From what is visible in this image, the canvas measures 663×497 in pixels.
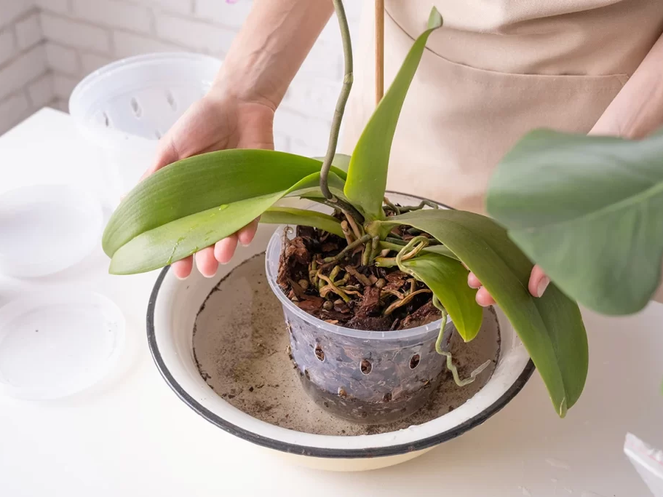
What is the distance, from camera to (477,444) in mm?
616

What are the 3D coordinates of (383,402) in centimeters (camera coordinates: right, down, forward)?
(5, 14, 59)

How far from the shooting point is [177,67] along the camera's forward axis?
110 centimetres

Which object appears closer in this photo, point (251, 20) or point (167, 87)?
point (251, 20)

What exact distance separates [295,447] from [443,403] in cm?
17

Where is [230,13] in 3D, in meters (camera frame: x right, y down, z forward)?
(-0.24, -0.57, 1.61)

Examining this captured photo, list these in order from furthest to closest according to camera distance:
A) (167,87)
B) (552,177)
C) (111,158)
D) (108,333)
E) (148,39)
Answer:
(148,39), (167,87), (111,158), (108,333), (552,177)

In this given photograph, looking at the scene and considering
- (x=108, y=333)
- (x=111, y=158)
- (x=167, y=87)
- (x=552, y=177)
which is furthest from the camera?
(x=167, y=87)

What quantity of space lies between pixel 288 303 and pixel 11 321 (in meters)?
0.38

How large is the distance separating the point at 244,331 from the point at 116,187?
14.8 inches

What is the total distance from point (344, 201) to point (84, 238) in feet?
1.45

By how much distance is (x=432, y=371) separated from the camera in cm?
59

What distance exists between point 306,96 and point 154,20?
46 cm

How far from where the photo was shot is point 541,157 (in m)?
0.28

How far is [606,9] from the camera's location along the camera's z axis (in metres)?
0.66

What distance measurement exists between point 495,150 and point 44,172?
64 cm

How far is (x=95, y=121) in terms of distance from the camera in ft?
3.38

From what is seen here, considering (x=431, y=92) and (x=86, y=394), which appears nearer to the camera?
(x=86, y=394)

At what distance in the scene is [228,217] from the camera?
0.50 metres

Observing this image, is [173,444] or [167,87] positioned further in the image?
[167,87]

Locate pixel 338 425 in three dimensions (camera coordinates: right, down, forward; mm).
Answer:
(6, 161, 607)

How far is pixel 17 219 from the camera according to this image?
0.87 metres

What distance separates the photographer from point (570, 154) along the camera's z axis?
0.28 metres
